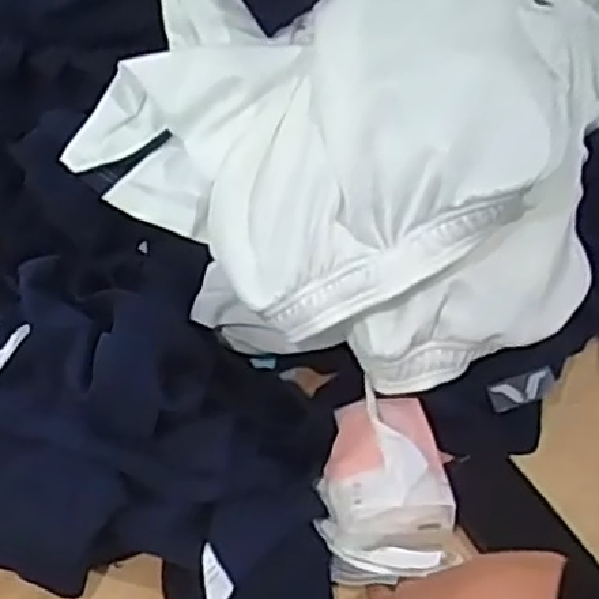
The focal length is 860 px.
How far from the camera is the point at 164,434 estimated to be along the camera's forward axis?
0.68 meters

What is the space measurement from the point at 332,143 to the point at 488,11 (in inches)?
7.45

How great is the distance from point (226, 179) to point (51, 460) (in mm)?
294

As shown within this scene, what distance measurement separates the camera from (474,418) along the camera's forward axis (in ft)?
2.62

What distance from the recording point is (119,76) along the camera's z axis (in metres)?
0.78

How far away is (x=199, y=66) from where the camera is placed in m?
0.80

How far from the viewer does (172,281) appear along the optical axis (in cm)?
78.3

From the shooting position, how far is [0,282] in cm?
78.9

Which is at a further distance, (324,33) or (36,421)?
(324,33)

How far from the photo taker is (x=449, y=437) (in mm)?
802

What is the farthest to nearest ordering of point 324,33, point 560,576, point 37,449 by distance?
point 324,33 > point 37,449 > point 560,576

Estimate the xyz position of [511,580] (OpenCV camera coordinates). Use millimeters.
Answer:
(127, 170, 533)

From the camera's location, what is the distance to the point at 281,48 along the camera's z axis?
790 mm

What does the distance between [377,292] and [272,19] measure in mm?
277

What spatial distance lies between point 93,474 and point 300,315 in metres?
0.21

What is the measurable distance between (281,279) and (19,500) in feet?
0.91

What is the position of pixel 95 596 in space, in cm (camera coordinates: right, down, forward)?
(-16.3, 23.9, 67.3)

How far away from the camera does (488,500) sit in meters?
0.80

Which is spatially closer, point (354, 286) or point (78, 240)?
point (354, 286)

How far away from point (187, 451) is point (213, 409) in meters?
0.06

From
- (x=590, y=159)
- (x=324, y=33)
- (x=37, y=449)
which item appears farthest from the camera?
(x=590, y=159)

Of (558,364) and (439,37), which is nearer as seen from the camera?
(439,37)

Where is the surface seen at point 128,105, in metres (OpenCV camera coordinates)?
(-0.158, -0.179, 0.793)
